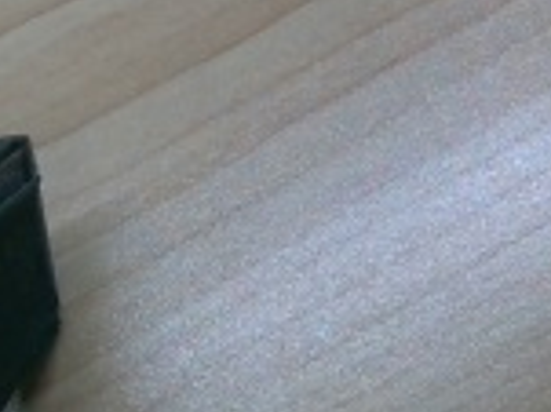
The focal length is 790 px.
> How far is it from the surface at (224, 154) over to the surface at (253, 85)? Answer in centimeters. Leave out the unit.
1
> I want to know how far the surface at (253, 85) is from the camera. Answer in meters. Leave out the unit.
0.11
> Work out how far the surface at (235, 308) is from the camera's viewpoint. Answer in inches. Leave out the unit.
4
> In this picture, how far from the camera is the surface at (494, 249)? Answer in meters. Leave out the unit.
0.10
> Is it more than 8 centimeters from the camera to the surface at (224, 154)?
yes
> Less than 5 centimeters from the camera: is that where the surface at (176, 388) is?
no
